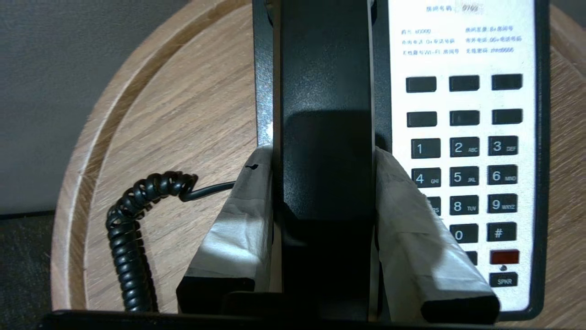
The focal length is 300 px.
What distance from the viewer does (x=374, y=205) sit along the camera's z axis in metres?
0.092

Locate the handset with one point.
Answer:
[325,91]

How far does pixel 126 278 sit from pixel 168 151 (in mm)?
81

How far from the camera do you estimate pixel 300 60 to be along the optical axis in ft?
0.323

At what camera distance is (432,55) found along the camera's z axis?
145 mm

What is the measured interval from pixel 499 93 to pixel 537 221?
69mm

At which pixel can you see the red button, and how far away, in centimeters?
[504,256], 15.3 centimeters

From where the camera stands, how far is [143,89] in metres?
0.195

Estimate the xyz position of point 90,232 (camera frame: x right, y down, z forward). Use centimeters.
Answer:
(-13.0, 4.0, 19.0)

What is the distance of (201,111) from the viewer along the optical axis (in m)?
0.196

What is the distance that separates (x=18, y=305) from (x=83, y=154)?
0.446m

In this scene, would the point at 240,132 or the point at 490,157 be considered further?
the point at 240,132

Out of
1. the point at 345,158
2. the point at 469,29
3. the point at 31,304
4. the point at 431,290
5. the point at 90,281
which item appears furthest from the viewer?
the point at 31,304

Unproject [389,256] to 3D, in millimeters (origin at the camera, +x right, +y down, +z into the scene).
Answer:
(25, 22, 76)

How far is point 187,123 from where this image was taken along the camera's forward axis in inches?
7.69

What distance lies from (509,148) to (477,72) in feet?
0.136

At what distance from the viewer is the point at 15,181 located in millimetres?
461

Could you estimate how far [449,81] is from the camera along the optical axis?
0.478 feet

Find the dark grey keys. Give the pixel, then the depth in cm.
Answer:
[464, 176], 14.9 cm
